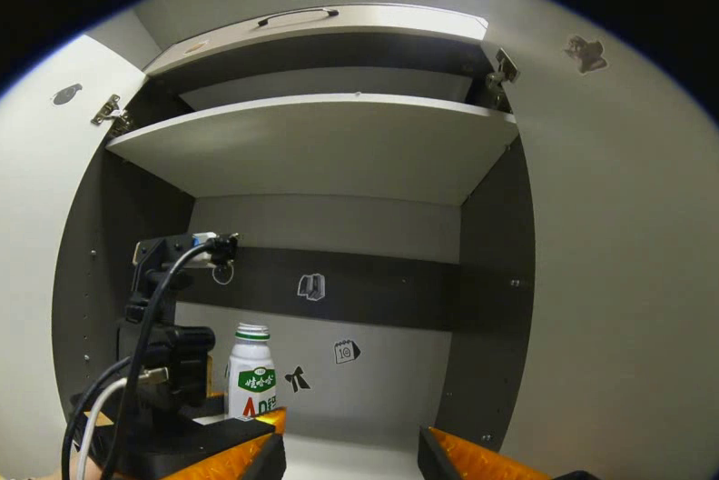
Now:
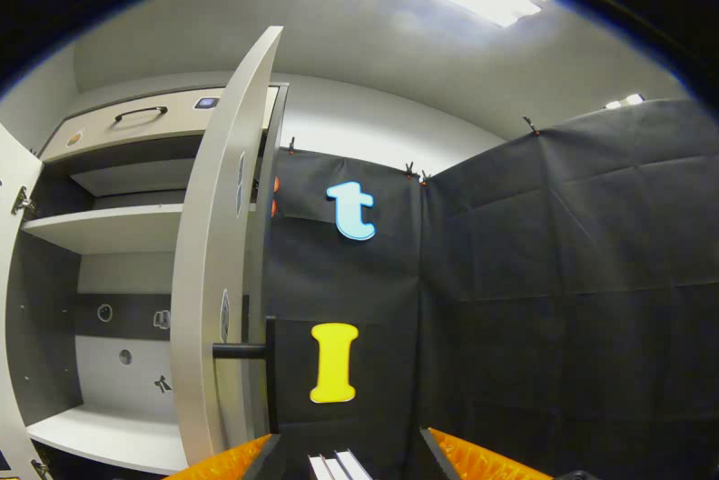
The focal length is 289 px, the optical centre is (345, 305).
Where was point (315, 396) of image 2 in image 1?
hidden
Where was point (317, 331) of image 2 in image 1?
hidden
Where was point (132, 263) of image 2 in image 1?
[272, 207]
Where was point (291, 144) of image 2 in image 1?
hidden
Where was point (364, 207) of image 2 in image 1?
hidden
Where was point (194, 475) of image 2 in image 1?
on the gripper
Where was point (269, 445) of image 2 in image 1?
on the gripper
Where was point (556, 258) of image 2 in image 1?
out of view
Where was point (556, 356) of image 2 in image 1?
out of view
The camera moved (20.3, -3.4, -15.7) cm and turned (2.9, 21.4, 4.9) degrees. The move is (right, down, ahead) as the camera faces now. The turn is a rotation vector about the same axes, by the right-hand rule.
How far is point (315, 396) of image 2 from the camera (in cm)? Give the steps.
Match in image 1: hidden, so can't triangulate
Estimated depth ≈ 87.0 cm
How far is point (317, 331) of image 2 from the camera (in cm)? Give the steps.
Match in image 1: hidden, so can't triangulate
Estimated depth ≈ 88.7 cm
